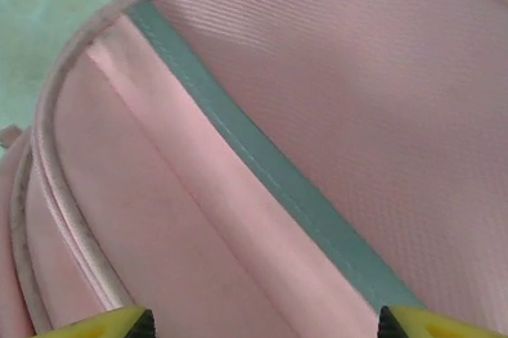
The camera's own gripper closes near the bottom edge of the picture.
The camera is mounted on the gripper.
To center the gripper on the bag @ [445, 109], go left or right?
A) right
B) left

A

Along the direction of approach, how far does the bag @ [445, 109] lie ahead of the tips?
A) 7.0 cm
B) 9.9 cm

B

